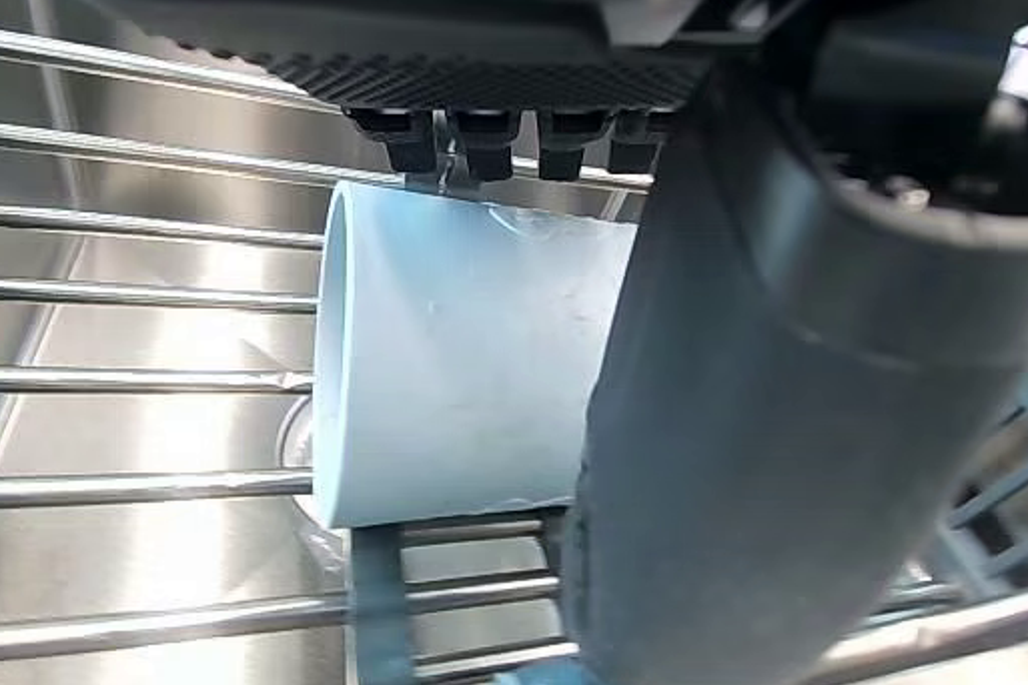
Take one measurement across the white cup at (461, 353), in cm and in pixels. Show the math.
Real span ≈ 7.3 cm
Endpoints: (437, 515), (484, 204)
Apparent span = √((484 - 437)² + (515 - 204)²) = 315 px
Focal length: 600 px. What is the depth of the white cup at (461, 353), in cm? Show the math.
Depth = focal length × real span / apparent span = 600 × 7.3 / 315 = 13.9 cm
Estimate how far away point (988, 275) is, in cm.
4.3
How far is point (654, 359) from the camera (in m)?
0.060
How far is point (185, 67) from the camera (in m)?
0.204
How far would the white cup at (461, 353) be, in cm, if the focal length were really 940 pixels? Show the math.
Depth = focal length × real span / apparent span = 940 × 7.3 / 315 = 21.8 cm
